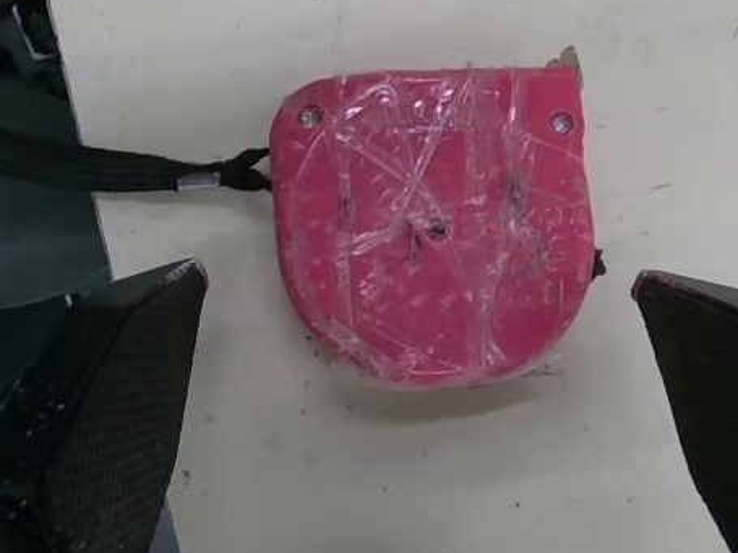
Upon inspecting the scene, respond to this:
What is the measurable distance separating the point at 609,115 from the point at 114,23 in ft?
0.341

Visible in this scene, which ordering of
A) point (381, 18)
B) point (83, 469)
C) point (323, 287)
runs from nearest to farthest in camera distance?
point (83, 469) < point (323, 287) < point (381, 18)

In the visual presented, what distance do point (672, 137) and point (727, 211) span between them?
2.0cm

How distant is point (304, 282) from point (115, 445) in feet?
0.144

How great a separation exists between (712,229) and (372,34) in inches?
3.29

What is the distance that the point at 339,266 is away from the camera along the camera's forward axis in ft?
0.350

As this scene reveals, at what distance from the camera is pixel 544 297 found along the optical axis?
10.9cm

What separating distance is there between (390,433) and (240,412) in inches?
1.14

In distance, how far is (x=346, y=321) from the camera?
0.106m

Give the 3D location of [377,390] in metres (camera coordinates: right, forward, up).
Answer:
(0.002, 0.125, -0.022)

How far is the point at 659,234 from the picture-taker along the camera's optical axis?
0.131 m

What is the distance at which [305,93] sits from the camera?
0.109 m

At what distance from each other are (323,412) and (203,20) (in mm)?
82

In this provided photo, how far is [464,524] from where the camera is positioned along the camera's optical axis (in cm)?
12.4

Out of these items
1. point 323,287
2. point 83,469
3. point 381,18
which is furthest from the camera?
point 381,18

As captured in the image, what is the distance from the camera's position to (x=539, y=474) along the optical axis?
0.125 metres

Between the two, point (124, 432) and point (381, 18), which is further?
point (381, 18)

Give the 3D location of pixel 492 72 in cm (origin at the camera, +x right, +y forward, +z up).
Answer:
(2.2, 11.1, 3.7)

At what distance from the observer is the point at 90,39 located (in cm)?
12.2

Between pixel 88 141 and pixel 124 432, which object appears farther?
pixel 88 141

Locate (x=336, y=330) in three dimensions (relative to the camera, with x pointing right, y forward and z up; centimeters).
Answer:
(-0.5, 10.6, -0.9)

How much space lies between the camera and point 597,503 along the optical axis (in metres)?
0.125

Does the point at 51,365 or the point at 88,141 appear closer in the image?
the point at 51,365
